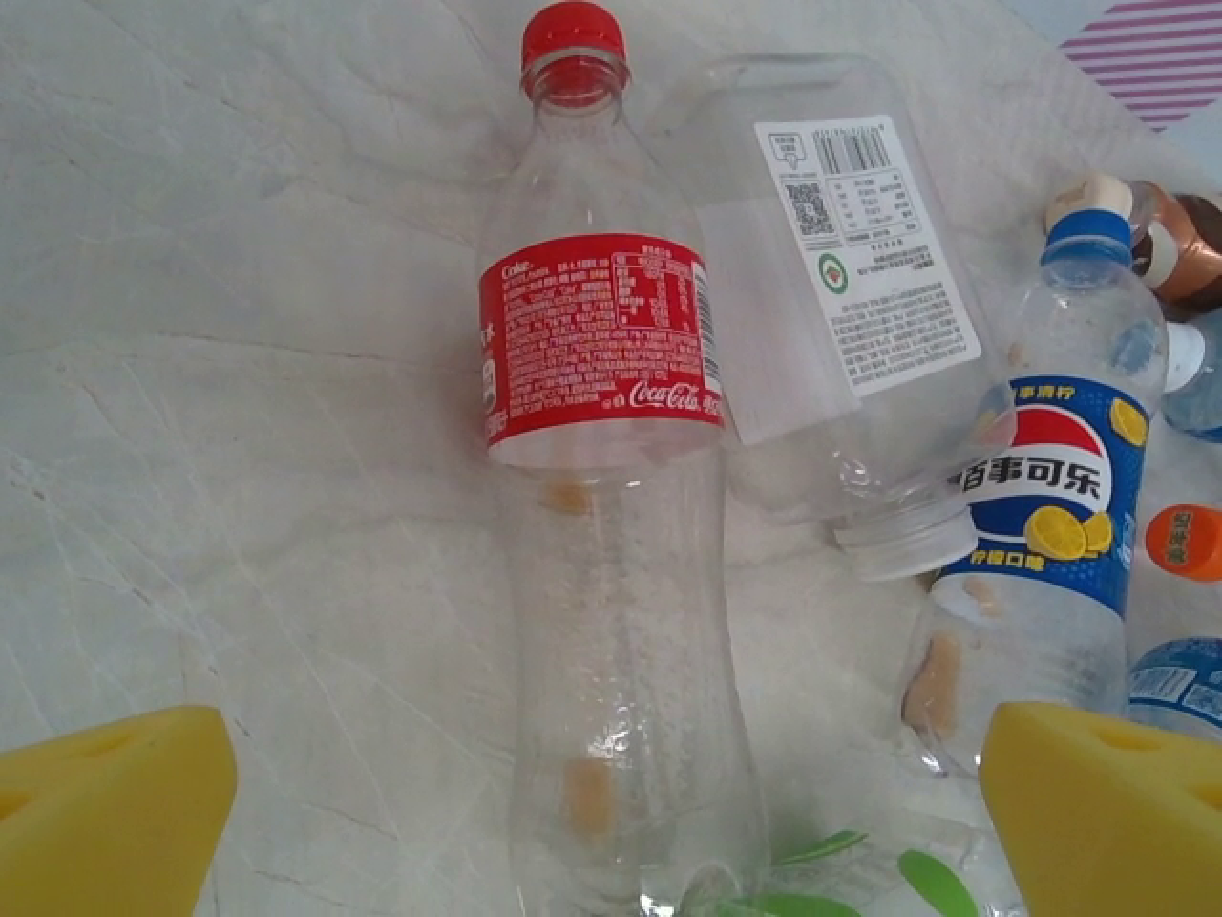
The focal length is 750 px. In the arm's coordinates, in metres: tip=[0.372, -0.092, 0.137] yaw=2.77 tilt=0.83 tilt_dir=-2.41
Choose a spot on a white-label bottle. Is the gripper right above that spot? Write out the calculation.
White-label bottle: at (841, 304)
Where the gripper would land: (403, 703)
Gap right in the image ≈ 0.104 m
Gap up in the image ≈ 0.109 m
Image right, in the arm's axes = (cos(yaw), sin(yaw)) = (cos(2.77), sin(2.77)) = (-0.932, 0.363)
Image up, in the arm's axes = (-sin(yaw), cos(yaw)) = (-0.363, -0.932)
Move = gap right × image right + gap up × image up = 0.104 × (-0.932, 0.363) + 0.109 × (-0.363, -0.932) = (-0.136, -0.064) m
Target = tip + move = (0.372, -0.092) + (-0.136, -0.064) = (0.236, -0.156) m
Length of the move = √((-0.136)² + (-0.064)²) = 0.150 m
Lined up (within 0.02 m)? 0.150 ≥ 0.02, so no
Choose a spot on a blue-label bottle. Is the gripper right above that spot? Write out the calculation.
Blue-label bottle: at (1041, 516)
Where the gripper would land: (403, 703)
Gap right in the image ≈ 0.184 m
Gap up in the image ≈ 0.054 m
Image right, in the arm's axes = (cos(yaw), sin(yaw)) = (cos(2.77), sin(2.77)) = (-0.932, 0.363)
Image up, in the arm's axes = (-sin(yaw), cos(yaw)) = (-0.363, -0.932)
Move = gap right × image right + gap up × image up = 0.184 × (-0.932, 0.363) + 0.054 × (-0.363, -0.932) = (-0.191, 0.016) m
Target = tip + move = (0.372, -0.092) + (-0.191, 0.016) = (0.181, -0.076) m
Length of the move = √((-0.191)² + 0.016²) = 0.192 m
Lined up (within 0.02 m)? 0.192 ≥ 0.02, so no
